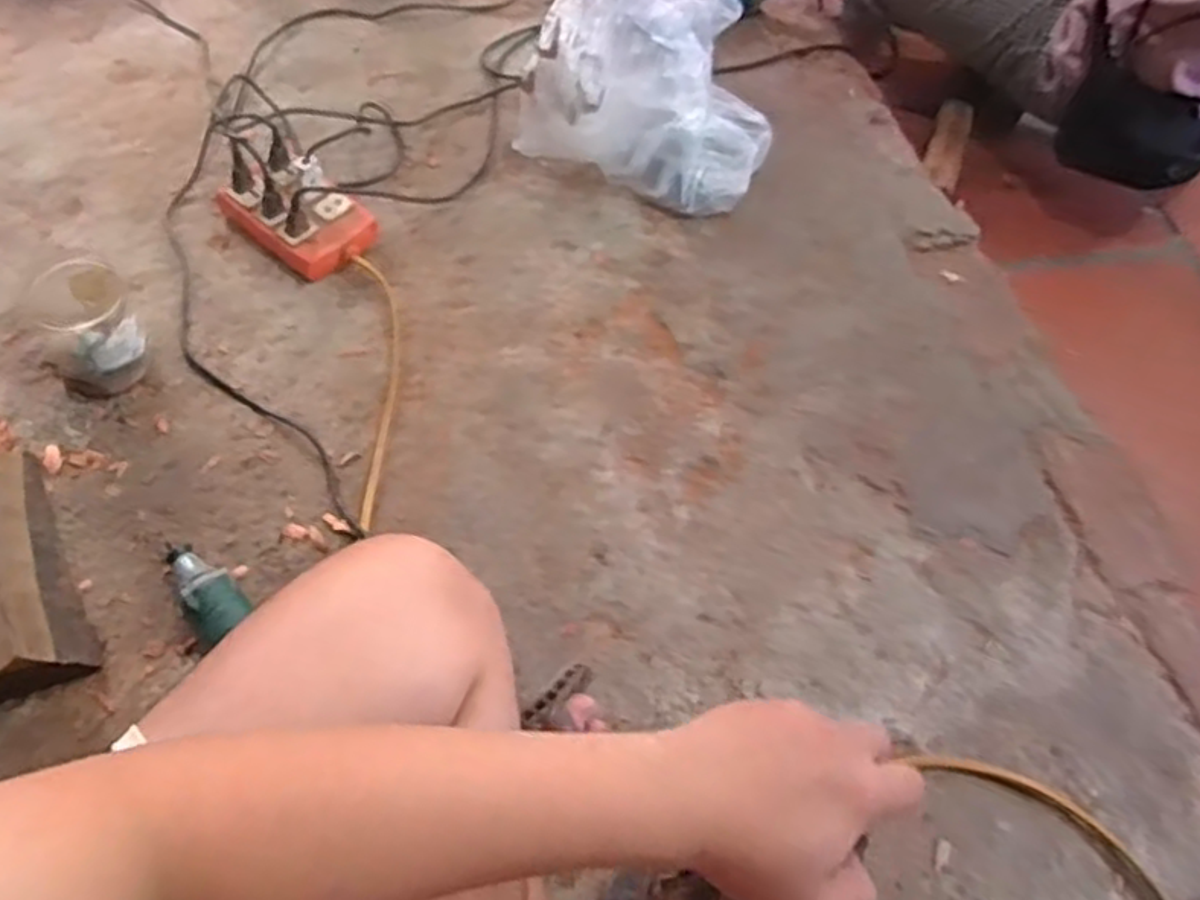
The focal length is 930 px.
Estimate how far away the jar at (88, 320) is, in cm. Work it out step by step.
Edges: (90, 260), (90, 397)
True size ≈ 14.0 cm
Size in the image = 397 − 260 = 137 px
Depth = focal length × true size ÷ size in the image = 930 × 14.0 ÷ 137 = 95.0 cm
